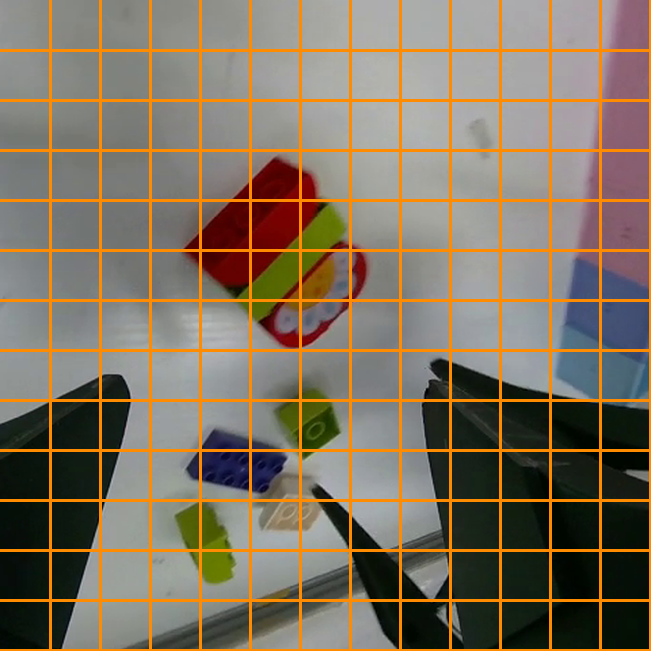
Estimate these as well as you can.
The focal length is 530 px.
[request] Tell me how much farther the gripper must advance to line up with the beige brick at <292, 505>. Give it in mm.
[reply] Around 57mm forward.
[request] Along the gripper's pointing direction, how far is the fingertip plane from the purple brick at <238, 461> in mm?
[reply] 61mm or so.
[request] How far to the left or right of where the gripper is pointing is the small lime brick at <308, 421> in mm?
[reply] 16mm to the right or so.
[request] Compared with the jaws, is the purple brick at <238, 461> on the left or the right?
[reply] That's left.
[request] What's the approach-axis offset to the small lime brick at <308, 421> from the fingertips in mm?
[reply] Approximately 82mm.
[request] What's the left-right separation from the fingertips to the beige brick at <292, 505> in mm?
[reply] Something like 7mm to the right.
